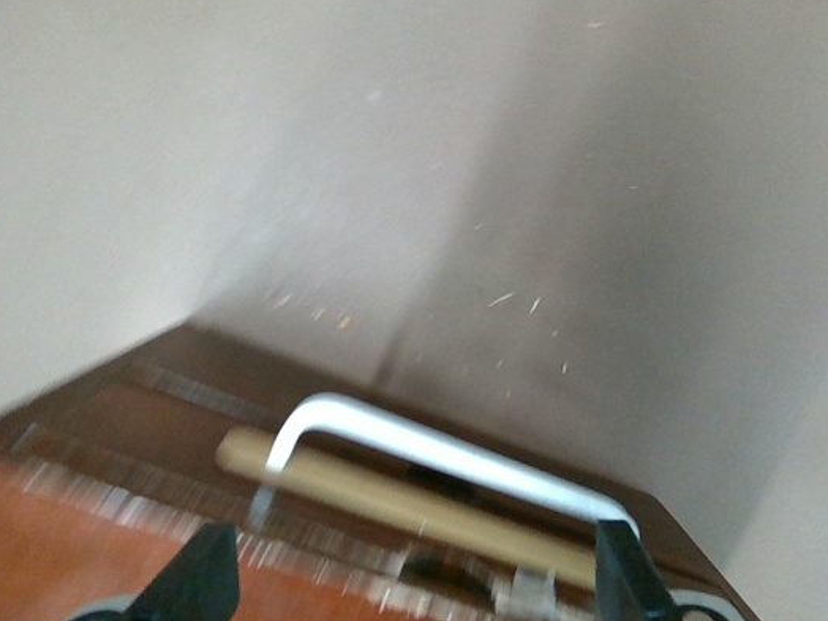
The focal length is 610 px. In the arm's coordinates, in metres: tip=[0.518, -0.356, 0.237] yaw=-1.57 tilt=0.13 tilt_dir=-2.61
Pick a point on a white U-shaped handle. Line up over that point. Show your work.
White U-shaped handle: at (345, 417)
Going straight down, the gripper lands at: (414, 430)
Offset right in the picture ≈ -0.028 m
Offset up in the picture ≈ 0.007 m
Picture right, in the arm's axes = (cos(yaw), sin(yaw)) = (cos(-1.57), sin(-1.57)) = (0.001, -1.000)
Picture up, in the arm's axes = (-sin(yaw), cos(yaw)) = (1.000, 0.001)
Move = offset right * picture right + offset up * picture up = -0.028 * (0.001, -1.000) + 0.007 * (1.000, 0.001) = (0.007, 0.028) m
Target = tip + move = (0.518, -0.356) + (0.007, 0.028) = (0.525, -0.328) m
Length of the move = sqrt(0.007^2 + 0.028^2) = 0.029 m
Already lined up (within 0.02 m)? 0.029 >= 0.02, so no
